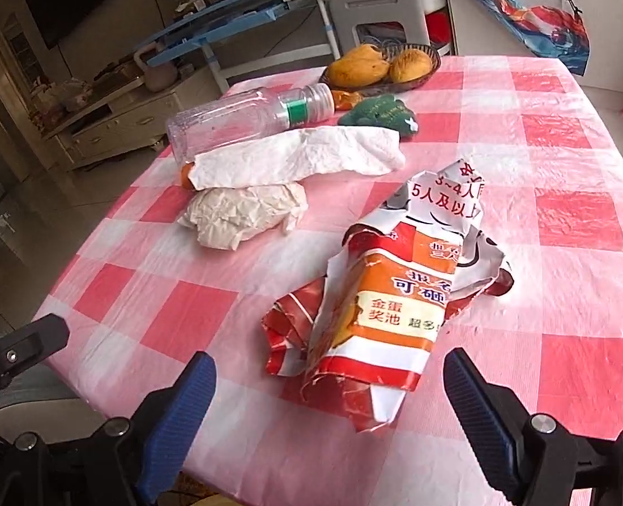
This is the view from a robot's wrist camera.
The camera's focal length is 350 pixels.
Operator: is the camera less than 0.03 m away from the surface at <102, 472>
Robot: No.
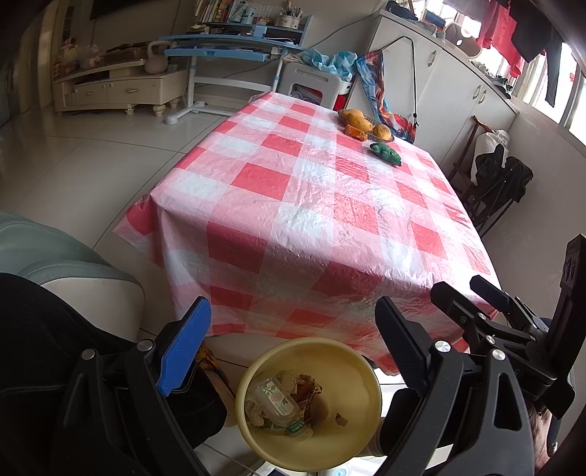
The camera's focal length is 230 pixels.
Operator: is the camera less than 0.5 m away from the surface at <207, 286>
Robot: Yes.
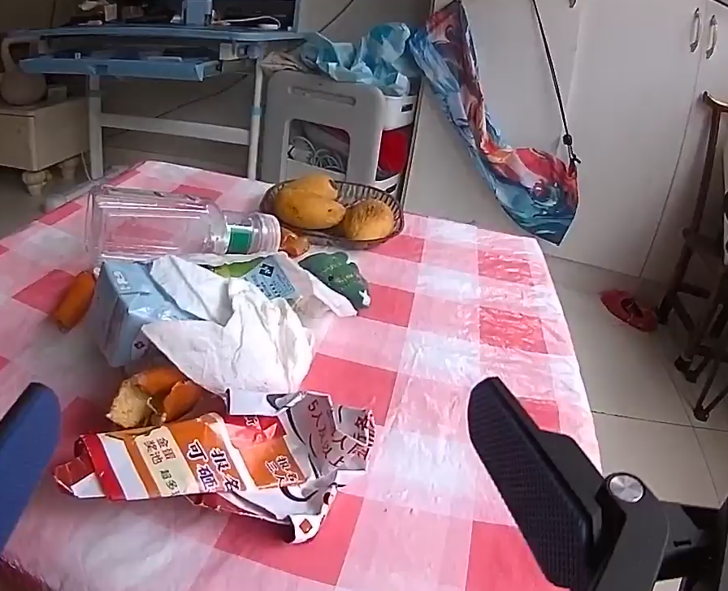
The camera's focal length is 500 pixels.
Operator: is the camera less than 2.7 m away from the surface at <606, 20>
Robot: Yes.
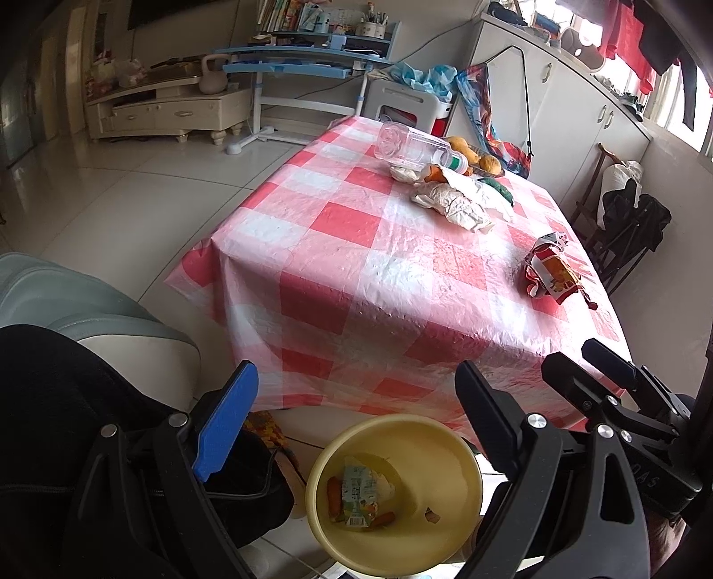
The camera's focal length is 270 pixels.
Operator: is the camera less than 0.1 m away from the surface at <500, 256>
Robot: No.
